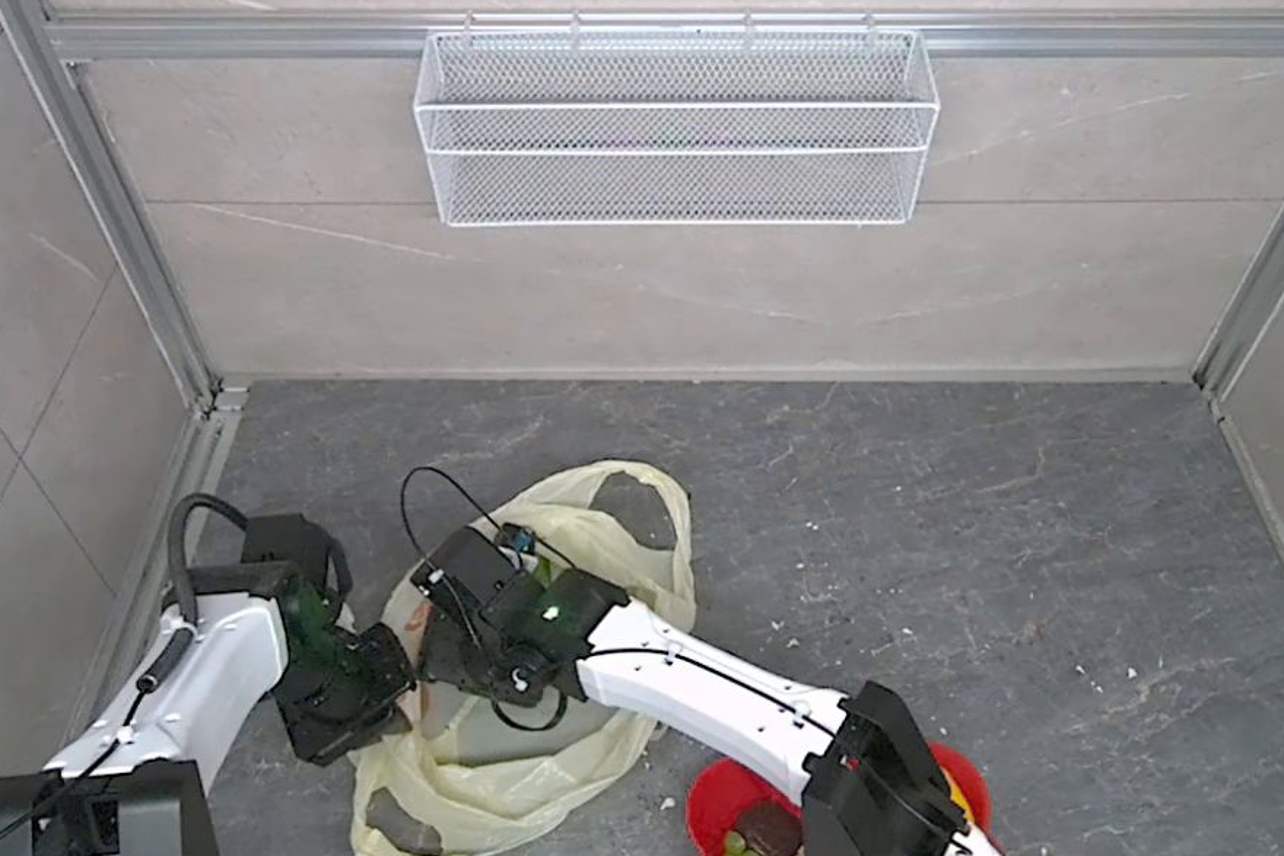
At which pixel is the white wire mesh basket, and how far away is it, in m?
(505, 143), 0.952 m
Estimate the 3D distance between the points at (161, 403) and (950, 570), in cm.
88.6
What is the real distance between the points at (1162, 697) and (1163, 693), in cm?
0.6
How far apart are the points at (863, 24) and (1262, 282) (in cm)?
54.7
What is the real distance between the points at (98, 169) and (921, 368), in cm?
89.2
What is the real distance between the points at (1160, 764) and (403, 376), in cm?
88.5
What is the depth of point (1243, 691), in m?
0.984
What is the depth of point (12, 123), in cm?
91.7
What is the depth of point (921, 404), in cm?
121.0
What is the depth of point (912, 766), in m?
0.668
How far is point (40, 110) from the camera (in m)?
0.961
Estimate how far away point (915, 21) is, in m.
0.919
